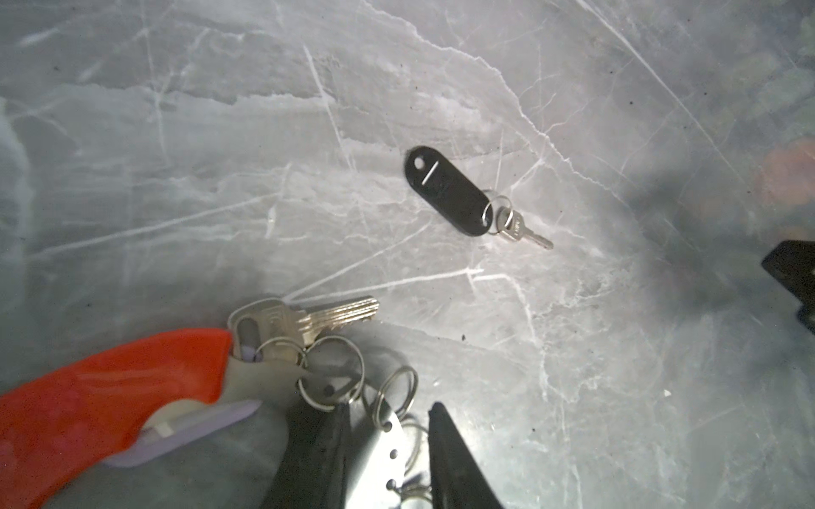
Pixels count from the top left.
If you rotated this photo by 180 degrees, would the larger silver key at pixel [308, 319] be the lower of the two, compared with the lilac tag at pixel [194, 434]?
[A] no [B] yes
[B]
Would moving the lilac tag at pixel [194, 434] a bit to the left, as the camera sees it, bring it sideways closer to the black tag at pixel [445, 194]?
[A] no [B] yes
[A]
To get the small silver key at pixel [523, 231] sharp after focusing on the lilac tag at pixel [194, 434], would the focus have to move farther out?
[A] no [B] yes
[B]
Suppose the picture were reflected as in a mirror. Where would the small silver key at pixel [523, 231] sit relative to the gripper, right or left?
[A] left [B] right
[A]
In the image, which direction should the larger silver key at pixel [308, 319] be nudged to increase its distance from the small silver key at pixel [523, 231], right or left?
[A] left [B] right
[A]
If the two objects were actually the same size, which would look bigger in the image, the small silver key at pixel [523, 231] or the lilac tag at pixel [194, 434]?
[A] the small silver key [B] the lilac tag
[B]
